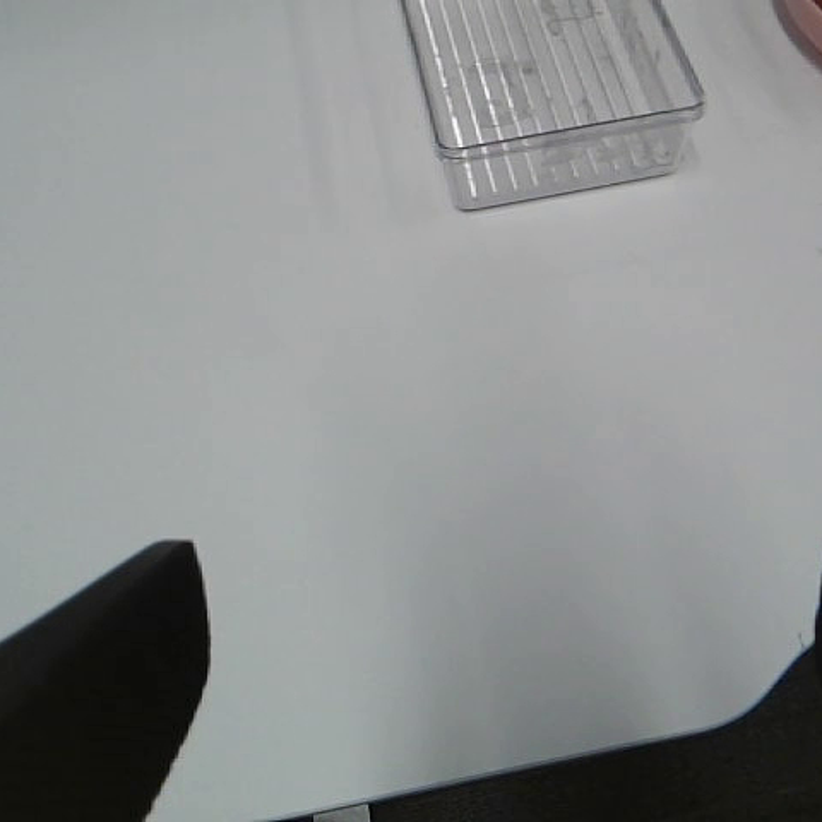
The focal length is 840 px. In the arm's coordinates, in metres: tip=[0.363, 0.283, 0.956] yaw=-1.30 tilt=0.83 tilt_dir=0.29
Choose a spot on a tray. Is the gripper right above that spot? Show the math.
Tray: at (553, 95)
Where the gripper would land: (509, 724)
Offset right in the image ≈ 0.023 m
Offset up in the image ≈ 0.329 m
Image right, in the arm's axes = (cos(yaw), sin(yaw)) = (cos(-1.30), sin(-1.30)) = (0.267, -0.964)
Image up, in the arm's axes = (-sin(yaw), cos(yaw)) = (0.964, 0.267)
Move = offset right · image right + offset up · image up = 0.023 · (0.267, -0.964) + 0.329 · (0.964, 0.267) = (0.323, 0.066) m
New position = tip + move = (0.363, 0.283) + (0.323, 0.066) = (0.686, 0.349) m
Length of the move = √(0.323² + 0.066²) = 0.330 m
Lined up (within 0.02 m)? 0.330 ≥ 0.02, so no
